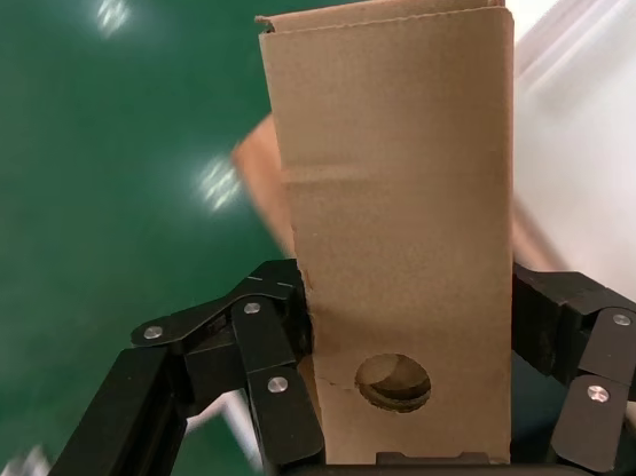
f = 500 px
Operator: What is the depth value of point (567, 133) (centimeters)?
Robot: 49.5 cm
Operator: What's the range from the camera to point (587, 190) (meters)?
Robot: 0.494 m
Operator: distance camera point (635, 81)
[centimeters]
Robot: 46.5 cm
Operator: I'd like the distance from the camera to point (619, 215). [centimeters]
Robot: 48.2 cm
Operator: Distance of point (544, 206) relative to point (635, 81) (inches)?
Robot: 5.9 in
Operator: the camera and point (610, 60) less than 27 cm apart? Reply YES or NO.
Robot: NO
